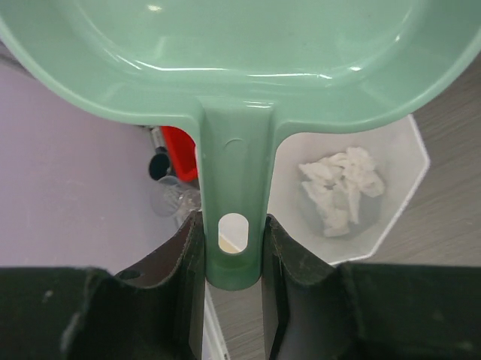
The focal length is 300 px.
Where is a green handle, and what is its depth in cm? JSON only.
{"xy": [236, 149], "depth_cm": 10.1}
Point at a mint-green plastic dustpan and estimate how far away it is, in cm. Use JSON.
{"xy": [244, 74], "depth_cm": 10.2}
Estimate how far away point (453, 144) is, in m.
0.47
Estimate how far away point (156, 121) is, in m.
0.09
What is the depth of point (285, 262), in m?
0.08
